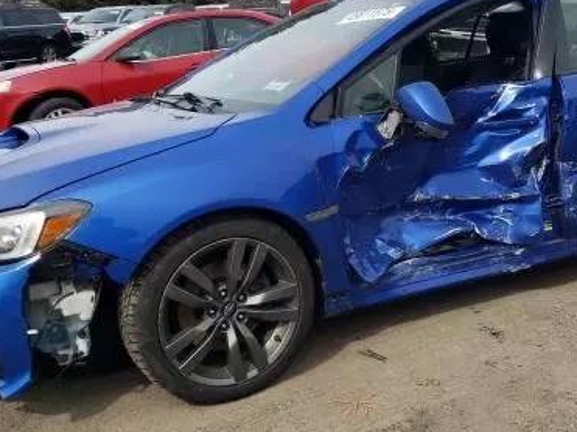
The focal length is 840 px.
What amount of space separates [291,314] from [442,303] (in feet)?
3.70

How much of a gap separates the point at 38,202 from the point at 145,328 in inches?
23.1

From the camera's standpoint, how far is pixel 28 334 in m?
2.98

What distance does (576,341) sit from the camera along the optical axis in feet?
12.1

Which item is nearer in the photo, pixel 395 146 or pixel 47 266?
pixel 47 266

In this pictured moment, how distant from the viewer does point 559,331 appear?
3787 millimetres

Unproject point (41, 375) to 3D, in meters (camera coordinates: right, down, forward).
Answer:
(-0.89, 0.57, 3.10)

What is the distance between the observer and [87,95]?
8.37m

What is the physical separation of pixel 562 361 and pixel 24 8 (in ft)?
64.2

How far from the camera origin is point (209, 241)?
3144 millimetres

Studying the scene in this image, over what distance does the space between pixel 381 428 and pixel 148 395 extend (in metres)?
0.97

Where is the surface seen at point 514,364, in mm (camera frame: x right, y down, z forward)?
(951, 626, 3498)

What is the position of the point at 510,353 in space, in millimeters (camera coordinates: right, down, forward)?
(965, 597, 3600)

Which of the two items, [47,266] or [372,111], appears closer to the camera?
[47,266]

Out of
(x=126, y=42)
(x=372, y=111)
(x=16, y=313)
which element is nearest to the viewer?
(x=16, y=313)

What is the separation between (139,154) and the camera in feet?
10.5

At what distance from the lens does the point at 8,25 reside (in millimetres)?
20021

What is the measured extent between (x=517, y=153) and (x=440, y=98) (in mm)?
610

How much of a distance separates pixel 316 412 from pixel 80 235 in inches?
43.7

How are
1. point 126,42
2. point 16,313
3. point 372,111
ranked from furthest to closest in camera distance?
1. point 126,42
2. point 372,111
3. point 16,313

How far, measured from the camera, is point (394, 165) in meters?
3.62

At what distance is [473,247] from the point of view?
3.84 meters

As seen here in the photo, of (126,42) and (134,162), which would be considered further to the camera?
(126,42)
